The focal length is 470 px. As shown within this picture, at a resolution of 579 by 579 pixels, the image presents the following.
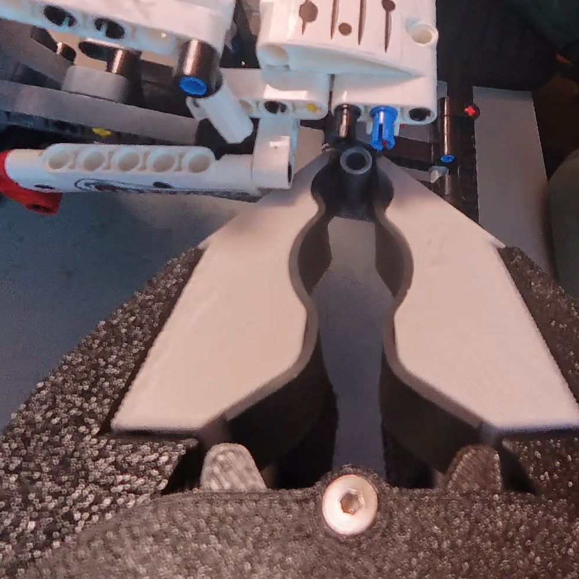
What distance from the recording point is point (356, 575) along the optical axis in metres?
0.052

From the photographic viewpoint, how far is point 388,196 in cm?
11.0

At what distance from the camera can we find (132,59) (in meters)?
0.112

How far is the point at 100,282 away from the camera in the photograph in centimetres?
16.7

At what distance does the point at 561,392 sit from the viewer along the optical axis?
6.7 centimetres

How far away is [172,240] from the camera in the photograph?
18.0 cm

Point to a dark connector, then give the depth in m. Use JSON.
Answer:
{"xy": [356, 178], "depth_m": 0.112}

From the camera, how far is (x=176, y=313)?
0.087 meters

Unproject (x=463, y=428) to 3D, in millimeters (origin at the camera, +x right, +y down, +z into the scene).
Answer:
(25, 18, 68)

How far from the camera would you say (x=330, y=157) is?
11.4cm
